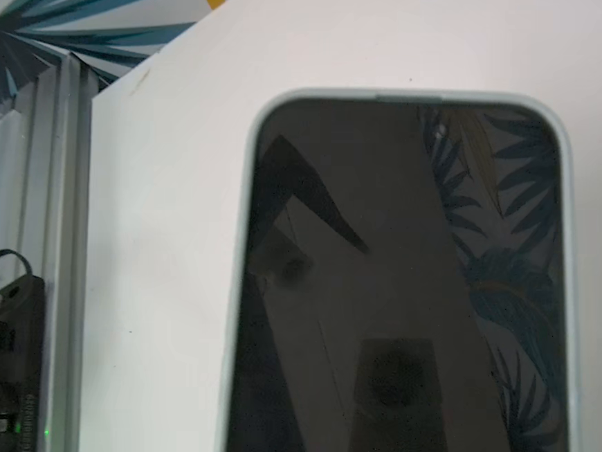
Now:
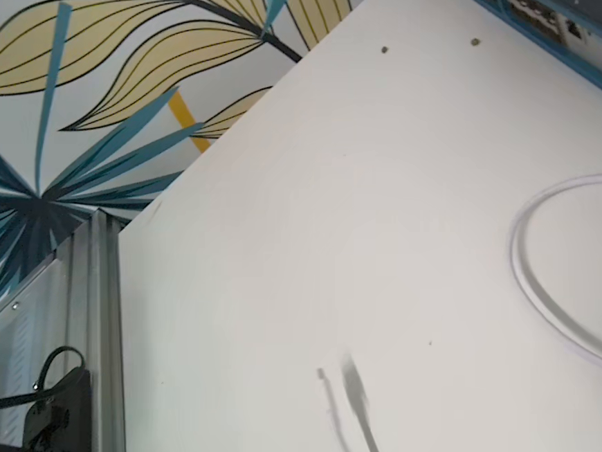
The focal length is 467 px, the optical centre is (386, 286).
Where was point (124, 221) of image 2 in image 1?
[106, 77]
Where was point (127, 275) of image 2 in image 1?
[99, 162]
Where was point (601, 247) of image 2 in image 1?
out of view
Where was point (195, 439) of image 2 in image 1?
[164, 427]
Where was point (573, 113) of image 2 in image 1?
out of view
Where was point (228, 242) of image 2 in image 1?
[232, 161]
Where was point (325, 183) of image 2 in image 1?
hidden
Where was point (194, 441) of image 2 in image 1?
[163, 428]
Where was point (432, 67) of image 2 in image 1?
out of view
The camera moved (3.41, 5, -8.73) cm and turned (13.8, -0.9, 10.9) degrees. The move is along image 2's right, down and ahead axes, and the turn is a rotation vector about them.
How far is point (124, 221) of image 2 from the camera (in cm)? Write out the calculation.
Match in image 1: (106, 77)
Lens distortion: small, but non-square pixels can throw off triangulation
Estimated depth: about 56.1 cm
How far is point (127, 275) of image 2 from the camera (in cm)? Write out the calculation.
Match in image 1: (99, 162)
Lens distortion: small, but non-square pixels can throw off triangulation
Estimated depth: about 44.1 cm
